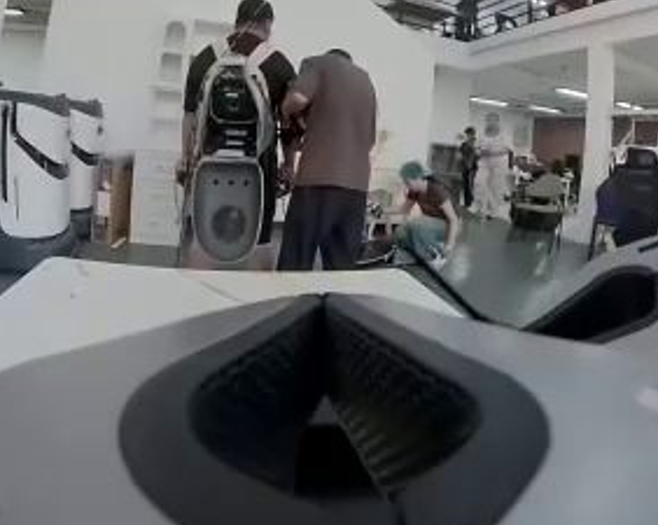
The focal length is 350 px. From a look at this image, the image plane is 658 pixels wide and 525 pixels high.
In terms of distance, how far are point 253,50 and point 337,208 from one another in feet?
2.686

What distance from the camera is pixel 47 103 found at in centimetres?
157.3

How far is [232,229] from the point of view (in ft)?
5.053

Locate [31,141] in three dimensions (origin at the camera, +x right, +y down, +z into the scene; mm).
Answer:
(-1679, -536, 1553)

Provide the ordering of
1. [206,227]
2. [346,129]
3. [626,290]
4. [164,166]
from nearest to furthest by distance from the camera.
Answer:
[626,290] → [346,129] → [206,227] → [164,166]

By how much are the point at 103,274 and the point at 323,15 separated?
10.572ft

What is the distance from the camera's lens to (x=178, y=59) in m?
2.478

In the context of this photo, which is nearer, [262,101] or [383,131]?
[262,101]

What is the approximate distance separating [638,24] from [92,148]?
5.505m

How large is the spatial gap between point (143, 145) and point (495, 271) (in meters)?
3.362

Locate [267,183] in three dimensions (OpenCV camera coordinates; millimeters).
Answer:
(-276, -340, 1526)

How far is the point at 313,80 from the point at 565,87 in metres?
6.519

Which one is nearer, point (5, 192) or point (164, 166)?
point (5, 192)

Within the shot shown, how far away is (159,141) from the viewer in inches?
105.40

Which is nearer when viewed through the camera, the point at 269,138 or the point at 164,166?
the point at 269,138

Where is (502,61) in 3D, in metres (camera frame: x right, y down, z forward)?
(2.755, -2.889, 4.451)

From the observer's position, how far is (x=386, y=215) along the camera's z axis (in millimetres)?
3583

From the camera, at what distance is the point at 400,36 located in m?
3.116

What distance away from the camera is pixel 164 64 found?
2.459 meters

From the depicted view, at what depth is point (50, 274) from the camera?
0.516 meters

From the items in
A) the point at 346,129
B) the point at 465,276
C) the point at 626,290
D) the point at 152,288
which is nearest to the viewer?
the point at 626,290

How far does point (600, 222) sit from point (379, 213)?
238.7cm

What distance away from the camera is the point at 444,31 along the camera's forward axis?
5101mm
